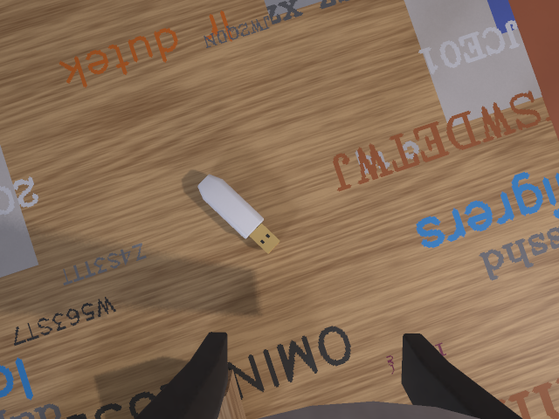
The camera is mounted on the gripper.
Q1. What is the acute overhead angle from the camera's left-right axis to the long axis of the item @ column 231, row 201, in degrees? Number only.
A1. 43

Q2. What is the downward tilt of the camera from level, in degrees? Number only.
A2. 87

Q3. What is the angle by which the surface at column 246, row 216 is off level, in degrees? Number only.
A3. 0

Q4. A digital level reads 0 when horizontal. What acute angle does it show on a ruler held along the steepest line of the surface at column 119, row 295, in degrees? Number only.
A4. 0

